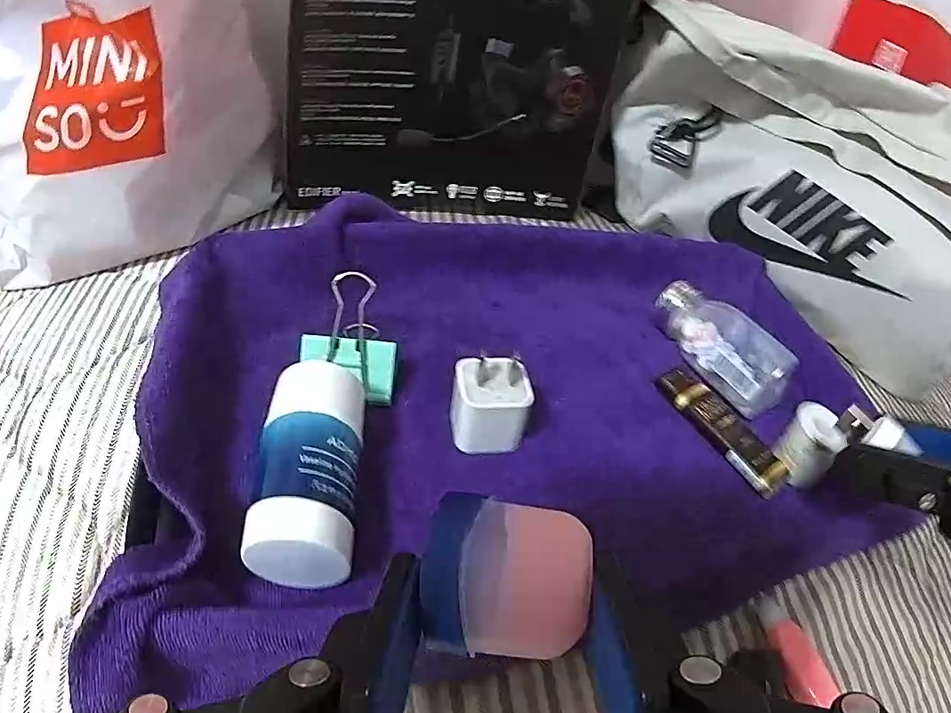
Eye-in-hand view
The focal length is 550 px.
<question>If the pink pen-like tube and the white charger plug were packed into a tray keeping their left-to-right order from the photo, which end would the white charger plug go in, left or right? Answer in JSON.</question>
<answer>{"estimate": "left"}</answer>
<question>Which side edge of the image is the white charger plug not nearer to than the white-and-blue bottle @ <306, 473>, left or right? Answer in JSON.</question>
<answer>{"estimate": "left"}</answer>
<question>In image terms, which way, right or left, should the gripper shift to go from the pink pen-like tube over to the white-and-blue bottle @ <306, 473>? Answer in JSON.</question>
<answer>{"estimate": "left"}</answer>
